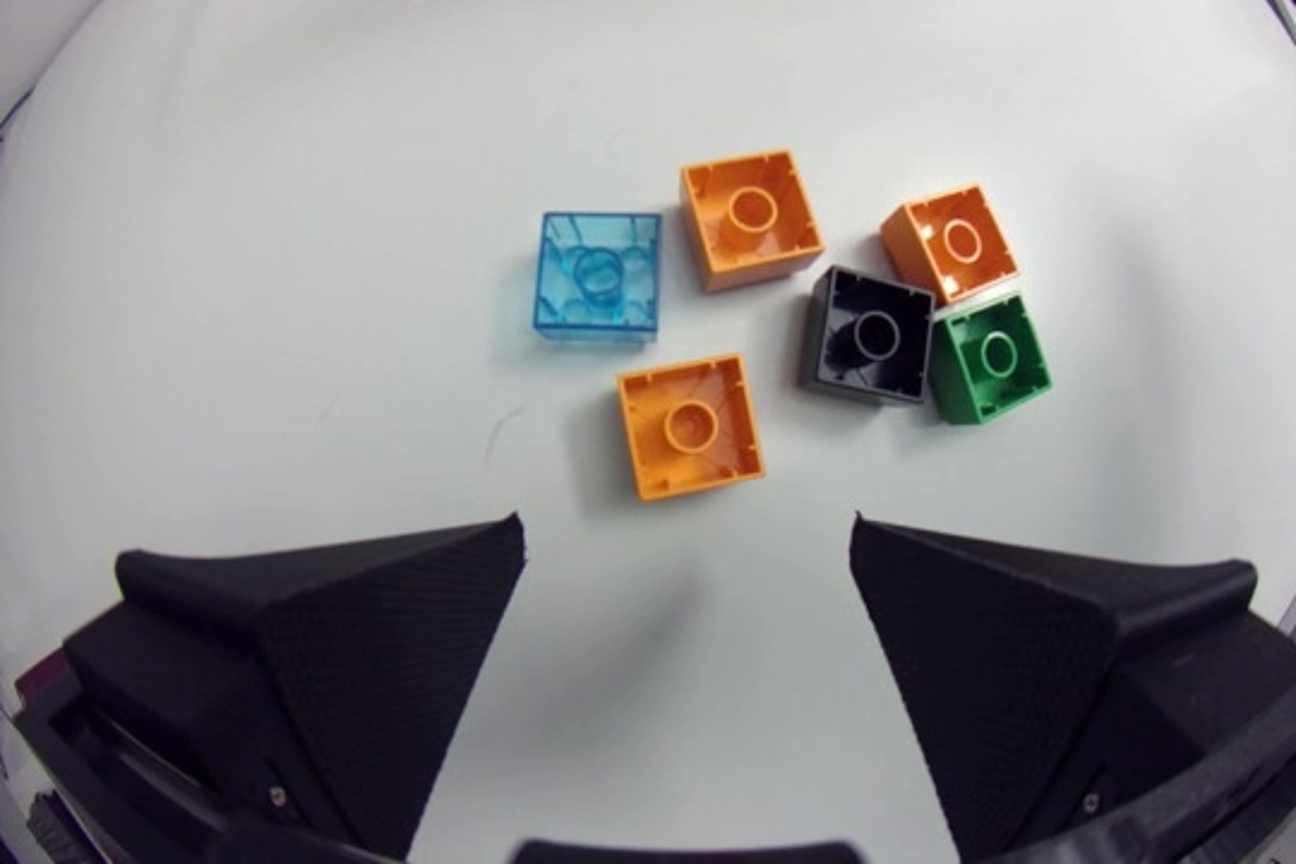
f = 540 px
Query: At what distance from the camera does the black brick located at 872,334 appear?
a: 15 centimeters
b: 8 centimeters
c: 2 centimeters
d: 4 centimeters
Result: a
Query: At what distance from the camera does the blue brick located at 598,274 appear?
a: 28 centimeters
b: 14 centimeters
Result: b
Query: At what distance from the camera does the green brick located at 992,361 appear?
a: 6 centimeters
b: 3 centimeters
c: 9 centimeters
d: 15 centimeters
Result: d
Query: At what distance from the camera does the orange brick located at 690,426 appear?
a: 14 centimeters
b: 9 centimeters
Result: a
